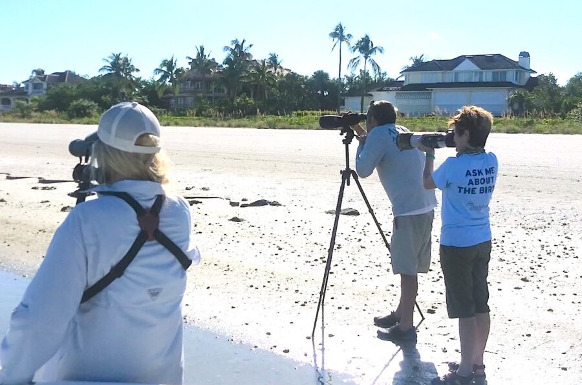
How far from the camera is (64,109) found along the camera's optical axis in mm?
67688

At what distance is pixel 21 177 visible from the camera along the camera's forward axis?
1439 centimetres

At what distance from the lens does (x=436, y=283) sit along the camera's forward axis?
20.2ft

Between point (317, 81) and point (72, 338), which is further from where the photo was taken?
point (317, 81)

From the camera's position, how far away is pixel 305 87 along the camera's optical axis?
70375mm

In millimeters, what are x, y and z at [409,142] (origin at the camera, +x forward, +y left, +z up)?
(4348, -772, 326)

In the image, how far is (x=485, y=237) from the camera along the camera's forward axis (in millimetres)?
3900

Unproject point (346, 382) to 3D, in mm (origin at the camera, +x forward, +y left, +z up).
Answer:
(4254, -358, -1217)

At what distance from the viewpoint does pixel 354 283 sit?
246 inches

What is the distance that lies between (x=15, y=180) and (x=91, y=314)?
42.4 ft

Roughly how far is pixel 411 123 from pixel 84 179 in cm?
3014

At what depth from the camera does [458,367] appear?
4.21 metres

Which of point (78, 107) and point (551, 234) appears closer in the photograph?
point (551, 234)

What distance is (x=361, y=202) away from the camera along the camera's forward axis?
33.8 feet

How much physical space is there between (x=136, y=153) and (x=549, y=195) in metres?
10.1

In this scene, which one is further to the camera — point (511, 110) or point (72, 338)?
point (511, 110)

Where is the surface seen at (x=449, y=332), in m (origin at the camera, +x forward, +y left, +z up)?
(4.99, -1.19, -1.05)

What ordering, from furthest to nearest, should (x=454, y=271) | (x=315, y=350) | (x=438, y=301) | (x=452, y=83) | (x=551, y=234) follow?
(x=452, y=83) → (x=551, y=234) → (x=438, y=301) → (x=315, y=350) → (x=454, y=271)

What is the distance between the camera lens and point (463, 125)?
379 centimetres

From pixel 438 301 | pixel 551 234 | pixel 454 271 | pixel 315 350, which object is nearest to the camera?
pixel 454 271

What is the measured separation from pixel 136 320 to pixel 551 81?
2265 inches

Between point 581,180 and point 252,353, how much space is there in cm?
970

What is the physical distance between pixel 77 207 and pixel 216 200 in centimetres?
885
